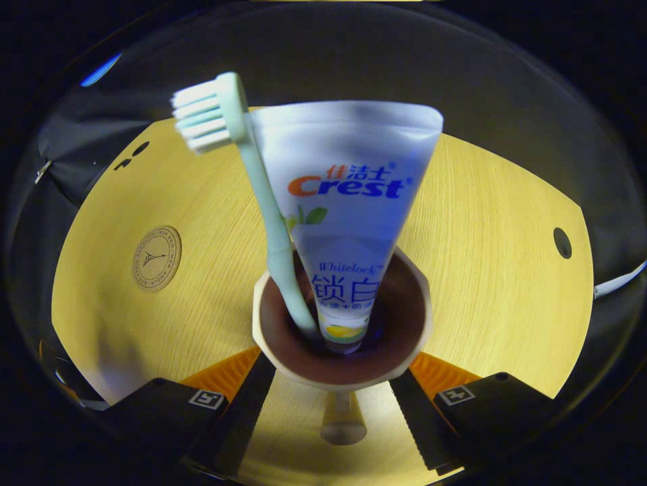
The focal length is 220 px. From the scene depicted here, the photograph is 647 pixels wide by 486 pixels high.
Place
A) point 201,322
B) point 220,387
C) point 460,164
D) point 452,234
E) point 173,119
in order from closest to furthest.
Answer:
point 220,387
point 201,322
point 452,234
point 460,164
point 173,119

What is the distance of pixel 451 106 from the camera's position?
207 millimetres

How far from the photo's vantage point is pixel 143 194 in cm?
26.5

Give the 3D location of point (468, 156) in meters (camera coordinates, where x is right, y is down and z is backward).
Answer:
(0.229, -0.158, -0.262)

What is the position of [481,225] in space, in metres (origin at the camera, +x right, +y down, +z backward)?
(0.189, -0.026, -0.210)

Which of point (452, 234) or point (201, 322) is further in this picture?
point (452, 234)

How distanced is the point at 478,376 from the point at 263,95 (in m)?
0.480

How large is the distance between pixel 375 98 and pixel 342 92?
5.1cm

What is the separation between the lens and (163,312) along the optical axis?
0.182m

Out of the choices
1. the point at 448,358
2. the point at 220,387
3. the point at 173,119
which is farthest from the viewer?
the point at 173,119

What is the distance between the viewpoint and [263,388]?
9.6 cm

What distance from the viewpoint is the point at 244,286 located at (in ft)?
0.632

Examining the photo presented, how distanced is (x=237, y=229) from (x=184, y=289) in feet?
0.314

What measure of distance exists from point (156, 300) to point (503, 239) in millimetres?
424

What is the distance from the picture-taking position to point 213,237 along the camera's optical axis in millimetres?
217

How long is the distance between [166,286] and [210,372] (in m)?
0.163

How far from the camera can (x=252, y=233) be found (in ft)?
0.711

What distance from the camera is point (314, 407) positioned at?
14.0cm

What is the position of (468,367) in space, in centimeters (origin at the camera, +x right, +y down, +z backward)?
(14.3, 13.8, -14.3)

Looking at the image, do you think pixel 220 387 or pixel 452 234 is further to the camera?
pixel 452 234

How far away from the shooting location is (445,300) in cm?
17.7

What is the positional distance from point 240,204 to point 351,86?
250 mm

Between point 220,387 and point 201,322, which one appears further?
point 201,322
